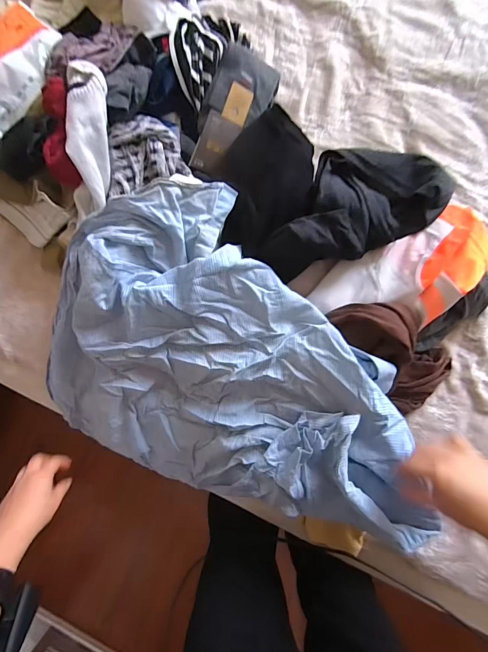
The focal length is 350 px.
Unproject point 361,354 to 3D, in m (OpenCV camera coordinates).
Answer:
(0.160, 0.039, 0.480)

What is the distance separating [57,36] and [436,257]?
64.7 centimetres

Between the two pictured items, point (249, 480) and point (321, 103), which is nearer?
point (249, 480)

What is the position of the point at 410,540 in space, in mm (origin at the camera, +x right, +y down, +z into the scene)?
(217, 279, 460)

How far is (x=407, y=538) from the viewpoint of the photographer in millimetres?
462

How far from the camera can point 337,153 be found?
52.6cm

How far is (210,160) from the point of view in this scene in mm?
528

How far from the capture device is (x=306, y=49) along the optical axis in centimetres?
57.1

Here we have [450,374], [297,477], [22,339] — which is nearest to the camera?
[297,477]

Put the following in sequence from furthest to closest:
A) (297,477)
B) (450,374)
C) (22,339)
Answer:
(22,339), (450,374), (297,477)

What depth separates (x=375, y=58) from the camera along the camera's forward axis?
0.563 metres

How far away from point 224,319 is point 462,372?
377 mm

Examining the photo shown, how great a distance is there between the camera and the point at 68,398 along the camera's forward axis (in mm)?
596

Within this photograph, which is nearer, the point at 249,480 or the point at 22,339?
the point at 249,480

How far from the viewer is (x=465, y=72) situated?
0.545 meters

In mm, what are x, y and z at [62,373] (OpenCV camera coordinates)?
(-299, 78, 580)

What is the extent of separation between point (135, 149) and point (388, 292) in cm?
41.6

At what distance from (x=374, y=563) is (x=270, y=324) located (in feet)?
1.374

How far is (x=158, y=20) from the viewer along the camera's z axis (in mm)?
523

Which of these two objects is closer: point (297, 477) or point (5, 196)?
point (297, 477)

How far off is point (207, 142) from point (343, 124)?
0.228 metres

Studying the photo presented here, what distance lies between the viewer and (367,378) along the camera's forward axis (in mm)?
465

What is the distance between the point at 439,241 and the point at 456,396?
0.242 m
